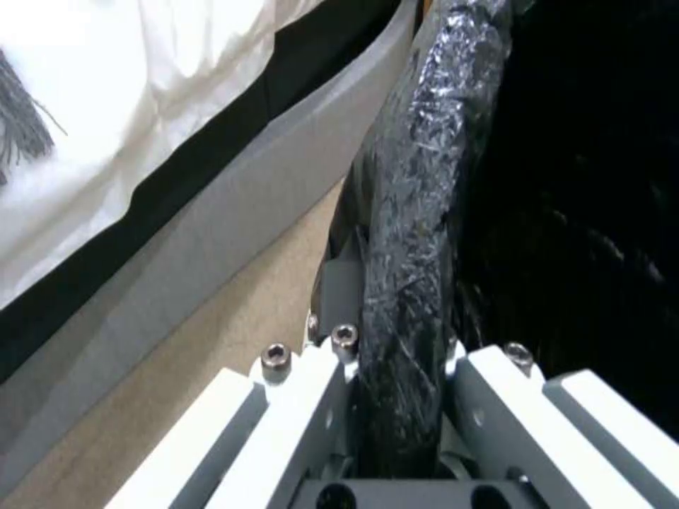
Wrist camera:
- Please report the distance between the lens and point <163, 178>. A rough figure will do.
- Around 0.49 metres.
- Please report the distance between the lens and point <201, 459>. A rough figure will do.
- Around 0.06 metres.
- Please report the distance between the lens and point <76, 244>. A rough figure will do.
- Around 0.37 metres.
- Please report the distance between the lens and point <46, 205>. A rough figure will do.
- Around 0.32 metres.
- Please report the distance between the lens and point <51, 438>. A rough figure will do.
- Around 0.51 metres.
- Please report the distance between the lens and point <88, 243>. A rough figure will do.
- Around 0.41 metres.
